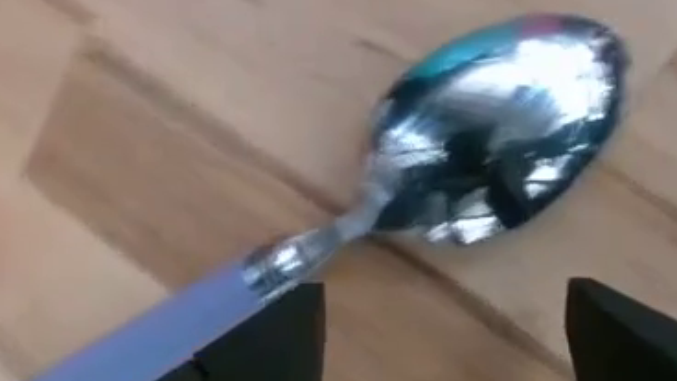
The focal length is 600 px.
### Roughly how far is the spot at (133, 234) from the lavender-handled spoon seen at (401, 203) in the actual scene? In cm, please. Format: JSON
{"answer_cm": 6.7}

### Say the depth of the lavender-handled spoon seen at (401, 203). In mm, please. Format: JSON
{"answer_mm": 110}

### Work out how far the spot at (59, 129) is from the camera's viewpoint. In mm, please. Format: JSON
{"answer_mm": 142}

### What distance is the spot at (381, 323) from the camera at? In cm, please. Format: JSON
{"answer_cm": 12.7}

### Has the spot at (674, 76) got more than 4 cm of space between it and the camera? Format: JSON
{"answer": true}

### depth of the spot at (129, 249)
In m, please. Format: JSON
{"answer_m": 0.143}

